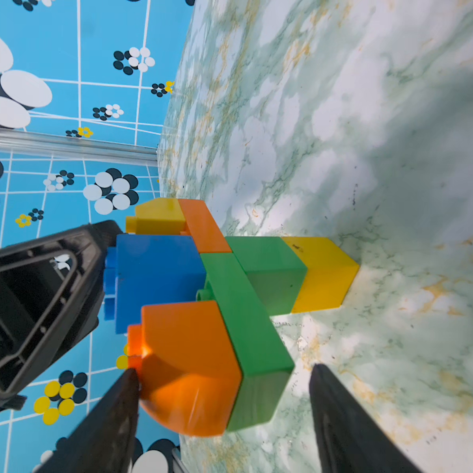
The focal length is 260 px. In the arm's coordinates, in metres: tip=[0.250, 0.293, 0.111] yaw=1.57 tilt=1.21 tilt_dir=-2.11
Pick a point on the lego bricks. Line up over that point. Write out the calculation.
Lego bricks: pixel (184, 369)
Where the gripper would land: (219, 382)
Error right in the image ≈ 0.012 m (measured in the arm's xy plane; from this camera angle, the point appears left of the landing spot)
Error up in the image ≈ 0.012 m
Image right, in the arm's axes = (cos(yaw), sin(yaw)) = (cos(1.57), sin(1.57)) = (0.001, 1.000)
Image up, in the arm's axes = (-sin(yaw), cos(yaw)) = (-1.000, 0.001)
Move = error right × image right + error up × image up = 0.012 × (0.001, 1.000) + 0.012 × (-1.000, 0.001) = (-0.012, 0.012) m
Target = tip + move = (0.250, 0.293) + (-0.012, 0.012) = (0.238, 0.305) m
Length of the move = √((-0.012)² + 0.012²) = 0.017 m
Lined up before the move (within 0.02 m)? 0.017 < 0.02, so yes
